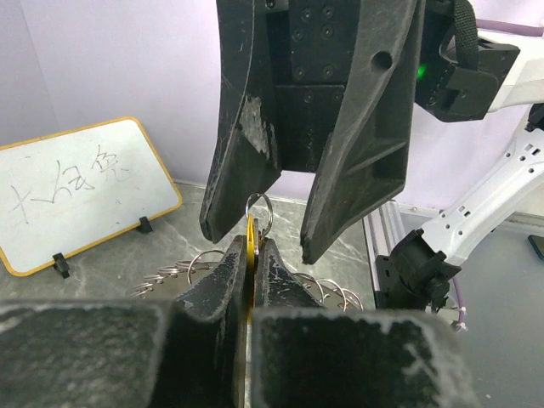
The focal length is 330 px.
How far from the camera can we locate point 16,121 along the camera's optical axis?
64.7cm

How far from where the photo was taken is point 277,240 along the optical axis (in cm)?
65.5

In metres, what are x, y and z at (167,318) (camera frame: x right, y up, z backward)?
(-0.011, -0.012, -0.036)

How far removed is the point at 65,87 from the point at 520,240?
1.06 meters

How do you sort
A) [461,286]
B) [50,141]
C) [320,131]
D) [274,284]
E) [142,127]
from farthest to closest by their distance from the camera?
[142,127]
[461,286]
[50,141]
[320,131]
[274,284]

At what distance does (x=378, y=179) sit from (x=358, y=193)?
0.02 metres

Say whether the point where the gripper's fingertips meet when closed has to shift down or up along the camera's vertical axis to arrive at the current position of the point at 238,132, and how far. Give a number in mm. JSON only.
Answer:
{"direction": "up", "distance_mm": 52}

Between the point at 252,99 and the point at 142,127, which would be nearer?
the point at 252,99

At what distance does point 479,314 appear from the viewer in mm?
578

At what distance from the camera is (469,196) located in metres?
0.45

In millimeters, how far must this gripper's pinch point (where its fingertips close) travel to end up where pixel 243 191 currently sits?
31

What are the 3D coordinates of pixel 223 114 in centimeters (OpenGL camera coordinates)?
(-2.2, 4.2, -15.3)

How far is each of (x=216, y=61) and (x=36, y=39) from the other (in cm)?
35.6

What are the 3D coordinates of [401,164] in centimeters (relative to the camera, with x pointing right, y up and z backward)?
(6.3, 2.0, -16.1)

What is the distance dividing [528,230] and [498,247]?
126mm

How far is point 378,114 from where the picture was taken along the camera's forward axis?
0.500 feet

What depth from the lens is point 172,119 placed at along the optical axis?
28.18 inches

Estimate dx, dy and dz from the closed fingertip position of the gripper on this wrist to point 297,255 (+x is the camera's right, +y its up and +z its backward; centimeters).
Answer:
(4.8, -7.5, -48.5)

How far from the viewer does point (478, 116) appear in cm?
26.2

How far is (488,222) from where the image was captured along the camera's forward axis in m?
0.43

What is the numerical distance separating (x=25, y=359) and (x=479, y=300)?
719mm

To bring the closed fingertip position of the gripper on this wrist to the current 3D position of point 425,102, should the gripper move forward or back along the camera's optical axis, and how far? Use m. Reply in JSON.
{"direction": "forward", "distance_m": 0.093}

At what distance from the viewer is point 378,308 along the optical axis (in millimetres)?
558

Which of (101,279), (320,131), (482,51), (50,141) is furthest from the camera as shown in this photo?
(50,141)

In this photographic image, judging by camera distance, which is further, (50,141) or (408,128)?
(50,141)

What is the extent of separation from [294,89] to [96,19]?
2.014 feet

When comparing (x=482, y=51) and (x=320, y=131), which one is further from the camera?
(x=482, y=51)
